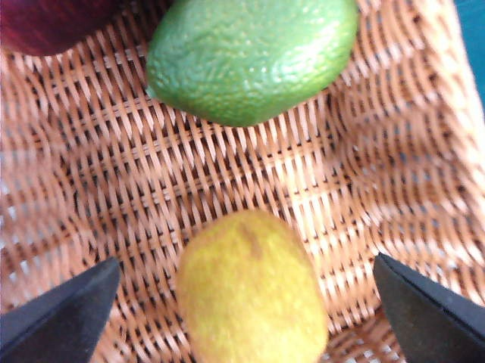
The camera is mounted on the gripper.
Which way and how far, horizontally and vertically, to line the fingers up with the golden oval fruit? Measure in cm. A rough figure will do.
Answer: 0 to the left; 1 down
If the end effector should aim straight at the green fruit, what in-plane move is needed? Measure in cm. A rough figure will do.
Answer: 0 to the left; 7 up
